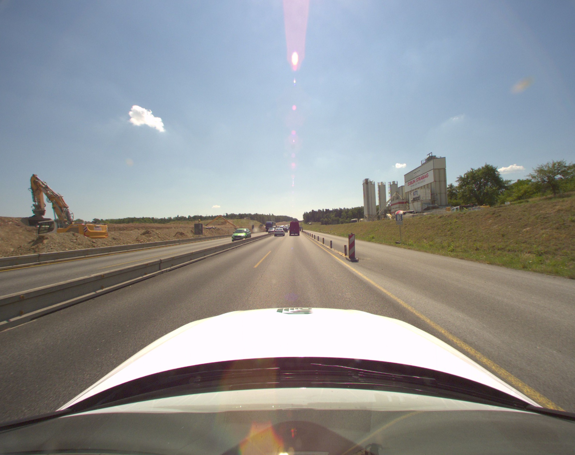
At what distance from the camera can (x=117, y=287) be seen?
5473 millimetres

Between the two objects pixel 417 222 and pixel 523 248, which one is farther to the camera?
pixel 417 222

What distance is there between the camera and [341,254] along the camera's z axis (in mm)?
11818

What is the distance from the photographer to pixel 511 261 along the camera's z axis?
388 inches

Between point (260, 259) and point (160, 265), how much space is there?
14.0 ft

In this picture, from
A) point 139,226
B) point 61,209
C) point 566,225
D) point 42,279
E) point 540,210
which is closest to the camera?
point 42,279

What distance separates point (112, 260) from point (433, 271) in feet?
47.5

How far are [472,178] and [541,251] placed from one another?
57070 millimetres

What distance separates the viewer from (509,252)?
36.9 ft

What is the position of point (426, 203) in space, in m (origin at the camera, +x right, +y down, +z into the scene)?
(32.98, -5.36, 52.37)

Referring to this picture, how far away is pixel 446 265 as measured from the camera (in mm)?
8360

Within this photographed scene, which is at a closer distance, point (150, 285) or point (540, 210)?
point (150, 285)

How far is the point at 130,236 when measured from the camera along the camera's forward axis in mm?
49391

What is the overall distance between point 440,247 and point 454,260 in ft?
22.9

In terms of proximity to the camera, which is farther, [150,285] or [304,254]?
[304,254]

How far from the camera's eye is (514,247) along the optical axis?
37.0 ft

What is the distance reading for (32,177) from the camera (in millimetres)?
22913

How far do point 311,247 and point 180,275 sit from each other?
436 inches

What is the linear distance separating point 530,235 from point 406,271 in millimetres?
9779

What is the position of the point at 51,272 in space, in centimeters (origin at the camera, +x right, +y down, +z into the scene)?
(-908, 174, 814)

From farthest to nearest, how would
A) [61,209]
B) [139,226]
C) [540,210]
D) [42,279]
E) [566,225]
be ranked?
[139,226] → [61,209] → [540,210] → [566,225] → [42,279]

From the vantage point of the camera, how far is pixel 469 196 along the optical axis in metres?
53.2

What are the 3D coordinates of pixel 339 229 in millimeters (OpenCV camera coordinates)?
(13138, 826, 58855)
